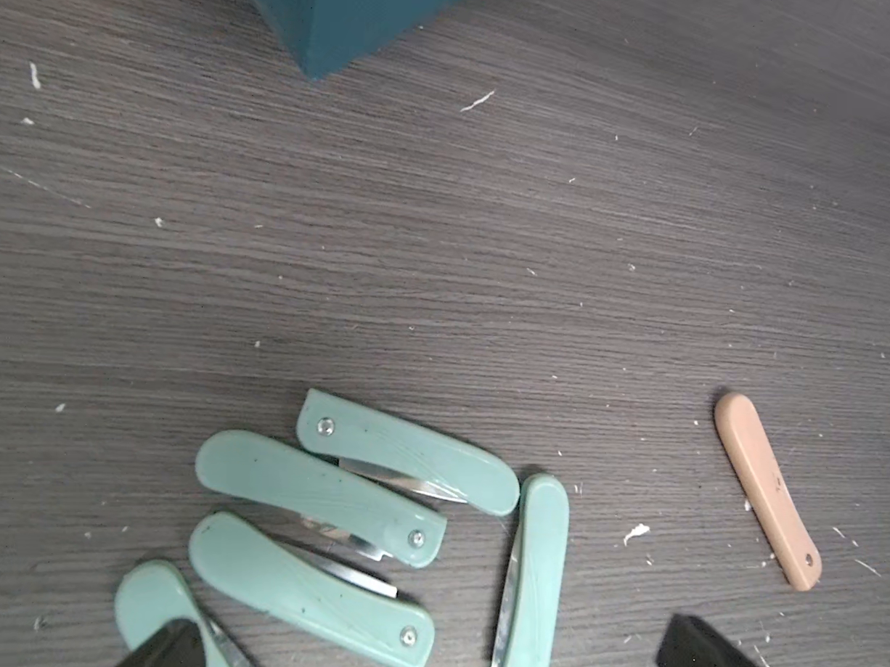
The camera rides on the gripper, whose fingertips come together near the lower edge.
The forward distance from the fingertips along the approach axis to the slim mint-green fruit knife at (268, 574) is 6.2 centimetres.
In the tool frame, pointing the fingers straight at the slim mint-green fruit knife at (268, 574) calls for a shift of 5.5 centimetres left and 5.0 centimetres down.
